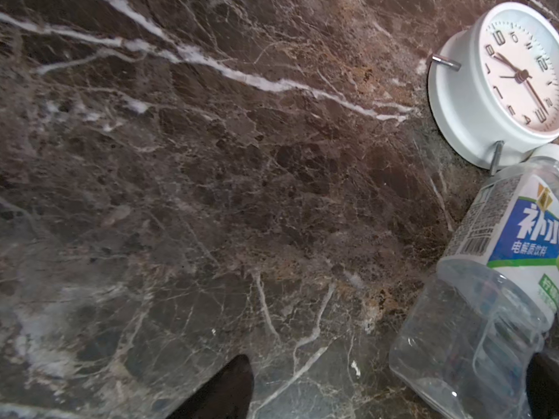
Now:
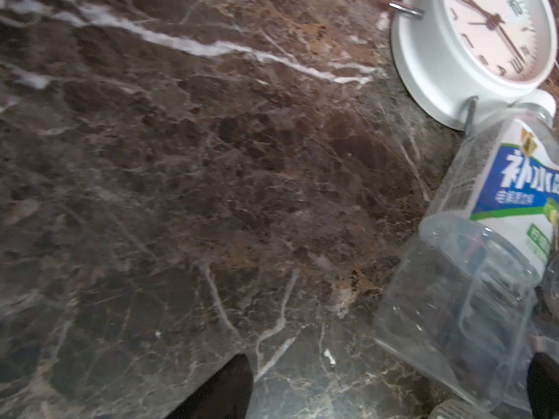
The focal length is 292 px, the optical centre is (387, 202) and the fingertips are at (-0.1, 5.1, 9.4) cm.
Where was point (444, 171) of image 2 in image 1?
[466, 206]
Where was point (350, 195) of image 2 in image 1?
[383, 221]
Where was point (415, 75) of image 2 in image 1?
[447, 117]
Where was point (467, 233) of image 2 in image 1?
[483, 278]
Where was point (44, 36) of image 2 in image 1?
[148, 70]
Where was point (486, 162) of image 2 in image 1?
[504, 212]
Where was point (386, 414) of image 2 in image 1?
out of view
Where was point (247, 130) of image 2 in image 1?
[300, 157]
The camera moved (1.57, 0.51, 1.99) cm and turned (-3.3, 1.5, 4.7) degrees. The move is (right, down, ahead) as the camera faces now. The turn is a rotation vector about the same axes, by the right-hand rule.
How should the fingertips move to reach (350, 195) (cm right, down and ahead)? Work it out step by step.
Match in image 1: (383, 221)
Lens distortion: small
With the camera's turn undone = (383, 221) rotated by (3.3, -1.5, -4.7) degrees = (376, 205)
Disparity in x = 376 - 350 = 26 px
Pixels from centre = 376 - 387 = -11 px
Depth = (focal length × move right - pixels from centre × move ahead) / disparity = (292 × 1.57 - (-11) × 1.99) / 26 = (458.44 - (-21.89)) / 26 = 480.33 / 26 = 18.5 cm
Right of the camera = (x - centre x) × depth / focal length = (350 - 387) × 18.5 / 292 = -2.3 cm
Down from the camera = (y - centre y) × depth / focal length = (195 - 202) × 18.5 / 292 = -0.4 cm
From the fingertips = (right, down, depth) - fingertips = (-2.3, -0.4, 18.5) - (-0.1, 5.1, 9.4) = (-2.2, -5.5, 9.1) cm
Between the fingers? no
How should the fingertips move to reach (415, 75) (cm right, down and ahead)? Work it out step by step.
Match in image 1: (447, 117)
Lens distortion: small
With the camera's turn undone = (447, 117) rotated by (3.3, -1.5, -4.7) degrees = (432, 94)
Disparity in y = 94 - 75 = 19 px
Pixels from centre = 94 - 202 = -108 px
Depth = (focal length × move down - pixels from centre × move ahead) / disparity = (292 × 0.51 - (-108) × 1.99) / 19 = (148.92 - (-214.92)) / 19 = 363.84 / 19 = 19.1 cm
Right of the camera ≈ 1.9 cm
Down from the camera ≈ -7.8 cm
From the fingertips = (right, down, depth) - fingertips = (1.9, -7.8, 19.1) - (-0.1, 5.1, 9.4) = (2.0, -12.9, 9.7) cm
Between the fingers? no
